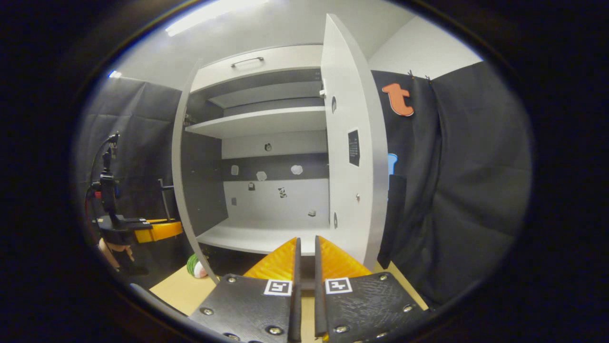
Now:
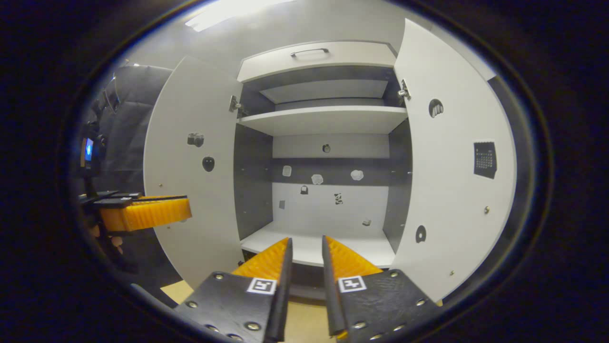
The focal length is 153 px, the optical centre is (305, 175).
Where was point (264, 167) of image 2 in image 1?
[214, 168]
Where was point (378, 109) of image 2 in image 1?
[305, 110]
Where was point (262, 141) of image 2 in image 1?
[211, 145]
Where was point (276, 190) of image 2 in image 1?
[227, 188]
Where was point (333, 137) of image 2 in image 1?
[273, 136]
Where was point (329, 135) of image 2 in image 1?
[270, 135]
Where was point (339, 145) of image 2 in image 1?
[280, 143]
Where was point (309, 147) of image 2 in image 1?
[252, 147]
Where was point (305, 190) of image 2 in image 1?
[252, 187]
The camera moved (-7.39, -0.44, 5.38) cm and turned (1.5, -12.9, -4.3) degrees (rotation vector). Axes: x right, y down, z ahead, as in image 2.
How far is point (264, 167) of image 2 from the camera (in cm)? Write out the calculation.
Match in image 1: (214, 168)
Lens distortion: too large to triangulate
Depth by eye: about 49.6 cm
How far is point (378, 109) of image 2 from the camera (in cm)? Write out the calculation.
Match in image 1: (305, 110)
Lens distortion: too large to triangulate
Depth by eye: about 25.8 cm
